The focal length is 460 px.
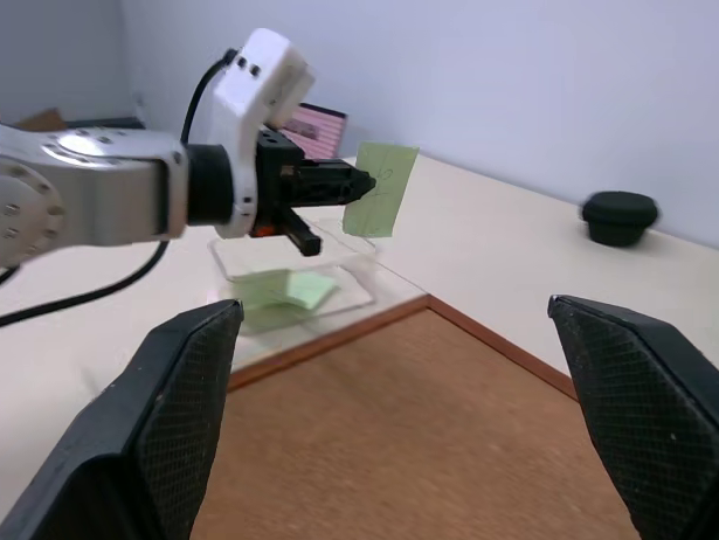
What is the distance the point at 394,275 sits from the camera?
501 millimetres

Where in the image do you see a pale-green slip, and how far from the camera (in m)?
(284, 290), 0.424 m

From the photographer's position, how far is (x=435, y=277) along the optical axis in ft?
1.64

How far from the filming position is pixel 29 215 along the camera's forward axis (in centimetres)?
20.1

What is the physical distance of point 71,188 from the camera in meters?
0.21

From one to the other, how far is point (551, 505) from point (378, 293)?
0.828 feet

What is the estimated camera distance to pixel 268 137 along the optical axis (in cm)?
26.4

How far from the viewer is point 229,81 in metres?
0.24

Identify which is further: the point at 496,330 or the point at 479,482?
the point at 496,330

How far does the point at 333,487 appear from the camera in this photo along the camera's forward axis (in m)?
0.26

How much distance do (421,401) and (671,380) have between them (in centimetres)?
26.5

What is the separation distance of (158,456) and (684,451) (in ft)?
0.23

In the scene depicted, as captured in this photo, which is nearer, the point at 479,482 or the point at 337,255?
the point at 479,482

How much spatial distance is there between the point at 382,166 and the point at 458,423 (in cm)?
18.7

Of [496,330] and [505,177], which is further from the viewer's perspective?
[505,177]

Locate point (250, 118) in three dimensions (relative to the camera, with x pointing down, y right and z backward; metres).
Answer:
(-0.079, -0.056, -0.238)

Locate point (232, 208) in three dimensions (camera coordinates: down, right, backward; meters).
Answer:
(-0.035, -0.072, -0.260)

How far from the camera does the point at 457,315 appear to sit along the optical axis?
1.358 feet

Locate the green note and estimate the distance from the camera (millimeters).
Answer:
[380,189], 350 millimeters
